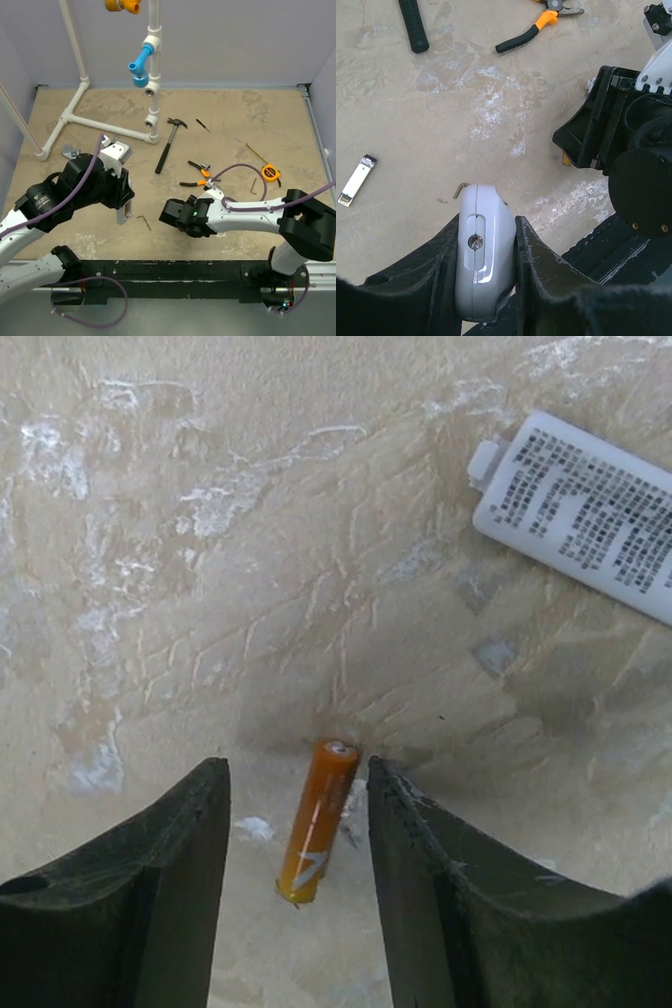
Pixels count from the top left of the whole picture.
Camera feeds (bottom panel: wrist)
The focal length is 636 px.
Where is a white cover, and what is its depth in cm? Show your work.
Location: (636, 527)
Edges: (594, 587), (655, 466)
Size in pixels = sqrt((655 - 594)^2 + (587 - 466)^2) = 136 px
Actual size ≈ 2.4 cm
Depth = focal length * actual size / size in pixels = 636 * 2.4 / 136 = 11.2 cm
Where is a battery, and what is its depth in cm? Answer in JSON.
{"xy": [320, 819], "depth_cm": 15.2}
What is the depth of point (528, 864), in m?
0.09
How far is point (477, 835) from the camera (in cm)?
9.7
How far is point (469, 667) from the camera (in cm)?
13.9
